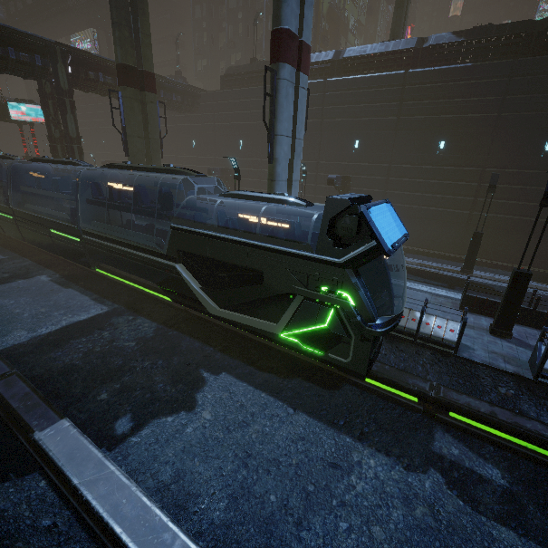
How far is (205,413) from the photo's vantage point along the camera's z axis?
7967mm

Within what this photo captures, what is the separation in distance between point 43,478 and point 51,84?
82.0 feet

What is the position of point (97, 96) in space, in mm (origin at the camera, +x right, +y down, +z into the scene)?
(-23826, -23950, 39721)

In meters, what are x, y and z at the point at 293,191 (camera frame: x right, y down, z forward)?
(0.94, -4.00, 14.13)

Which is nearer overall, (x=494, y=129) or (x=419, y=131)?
(x=494, y=129)

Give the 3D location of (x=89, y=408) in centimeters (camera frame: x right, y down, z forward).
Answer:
(-507, 369, 797)

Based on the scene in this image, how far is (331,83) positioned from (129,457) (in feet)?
85.6

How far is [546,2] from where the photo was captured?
5391 centimetres

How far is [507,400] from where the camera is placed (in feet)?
27.4

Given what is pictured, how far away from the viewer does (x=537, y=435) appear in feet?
22.5

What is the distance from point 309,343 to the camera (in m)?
8.91

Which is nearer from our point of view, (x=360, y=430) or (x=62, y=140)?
(x=360, y=430)

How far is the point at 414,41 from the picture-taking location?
65.3 ft

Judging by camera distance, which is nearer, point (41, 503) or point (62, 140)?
point (41, 503)

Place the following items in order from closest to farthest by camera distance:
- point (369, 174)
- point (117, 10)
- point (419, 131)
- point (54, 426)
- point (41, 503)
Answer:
point (41, 503)
point (54, 426)
point (117, 10)
point (419, 131)
point (369, 174)

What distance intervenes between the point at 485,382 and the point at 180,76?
3821 cm

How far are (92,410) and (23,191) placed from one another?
56.7 feet

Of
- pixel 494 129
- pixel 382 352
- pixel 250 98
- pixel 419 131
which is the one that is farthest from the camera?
pixel 250 98

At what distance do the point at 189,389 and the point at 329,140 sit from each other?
2234 cm

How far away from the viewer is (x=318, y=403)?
27.8ft

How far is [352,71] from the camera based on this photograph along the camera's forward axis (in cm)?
2225

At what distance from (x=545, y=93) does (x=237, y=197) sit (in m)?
19.9

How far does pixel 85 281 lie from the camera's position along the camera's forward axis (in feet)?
52.8
